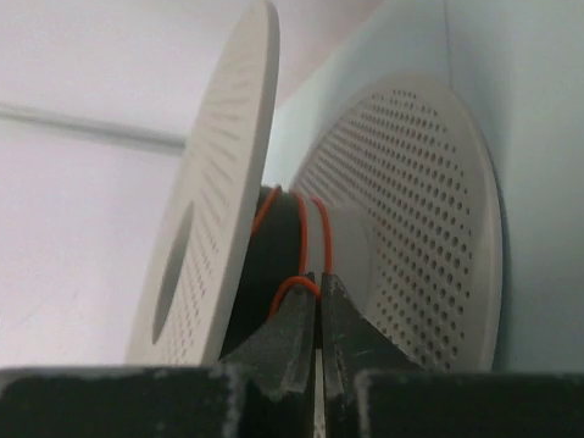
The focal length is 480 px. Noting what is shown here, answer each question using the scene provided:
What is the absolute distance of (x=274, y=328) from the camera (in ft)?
0.320

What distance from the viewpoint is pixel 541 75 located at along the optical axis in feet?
0.387

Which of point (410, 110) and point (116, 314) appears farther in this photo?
point (116, 314)

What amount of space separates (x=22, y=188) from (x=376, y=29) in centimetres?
72.2

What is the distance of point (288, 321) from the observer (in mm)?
102

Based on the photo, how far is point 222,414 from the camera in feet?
0.107

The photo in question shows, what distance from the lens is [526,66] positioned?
12.4 centimetres

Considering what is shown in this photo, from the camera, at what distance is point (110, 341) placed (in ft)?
2.694

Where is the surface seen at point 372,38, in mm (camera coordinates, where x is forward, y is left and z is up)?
(249, -42, 94)

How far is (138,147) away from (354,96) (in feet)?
2.082

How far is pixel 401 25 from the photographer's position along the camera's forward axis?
0.215m

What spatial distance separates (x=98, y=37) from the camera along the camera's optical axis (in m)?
0.386

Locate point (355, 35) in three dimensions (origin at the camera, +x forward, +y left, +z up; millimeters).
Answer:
(278, -37, 107)

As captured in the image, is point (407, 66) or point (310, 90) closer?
point (407, 66)

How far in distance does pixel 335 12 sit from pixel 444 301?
7.75 inches

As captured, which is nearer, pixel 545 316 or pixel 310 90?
pixel 545 316

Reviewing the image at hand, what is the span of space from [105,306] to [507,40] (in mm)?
806

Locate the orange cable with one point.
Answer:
(295,280)
